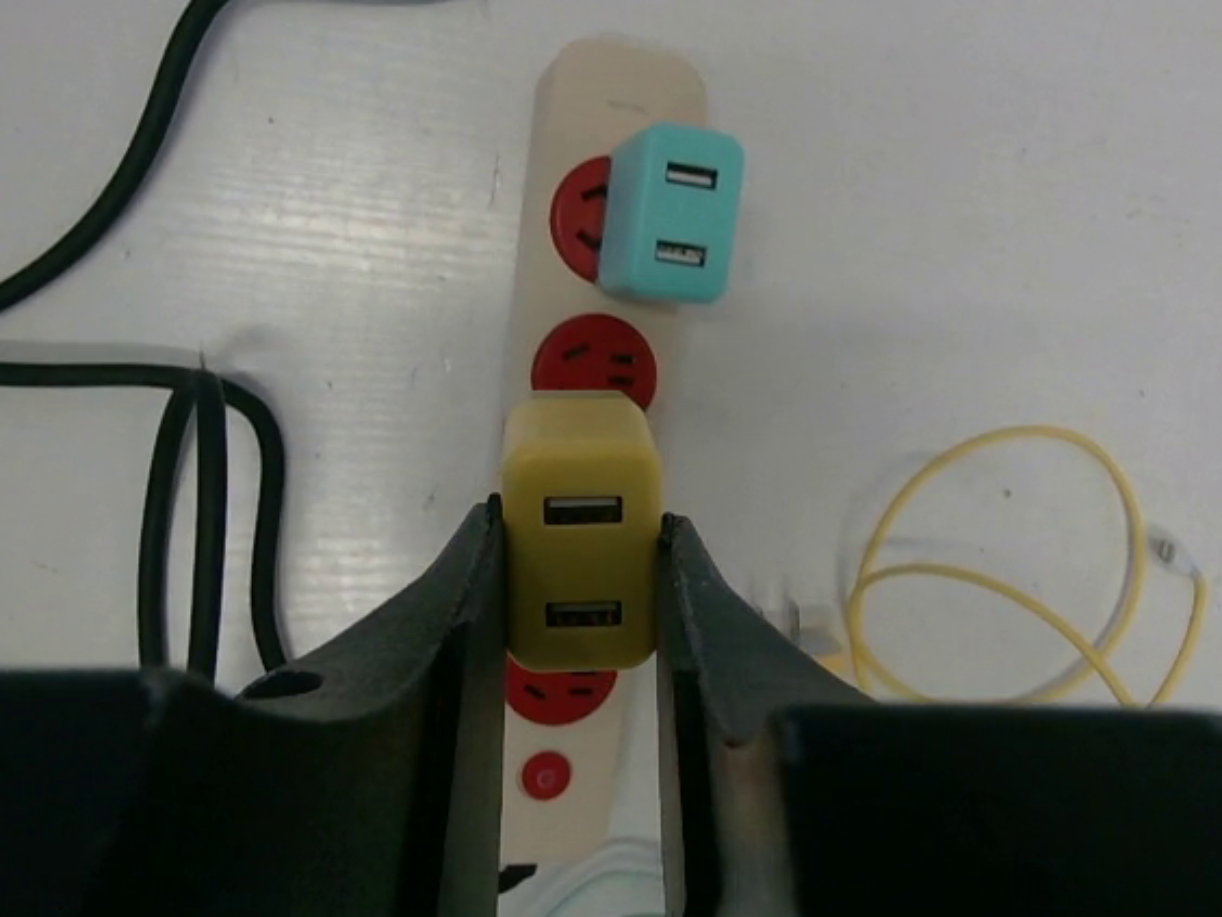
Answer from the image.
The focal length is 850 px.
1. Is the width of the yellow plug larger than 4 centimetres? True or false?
false
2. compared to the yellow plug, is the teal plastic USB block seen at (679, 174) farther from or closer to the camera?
farther
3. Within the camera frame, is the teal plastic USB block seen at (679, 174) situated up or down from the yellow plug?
up
